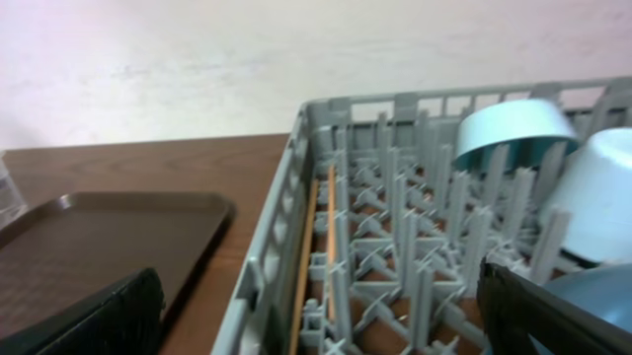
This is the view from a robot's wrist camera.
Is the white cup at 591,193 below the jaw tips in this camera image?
No.

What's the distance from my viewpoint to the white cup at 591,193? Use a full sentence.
From the lens, the white cup at 591,193 is about 23.2 cm away.

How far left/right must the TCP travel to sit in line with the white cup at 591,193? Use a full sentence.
Lining my fingers up with the white cup at 591,193 takes a sideways move of 20.2 cm right.

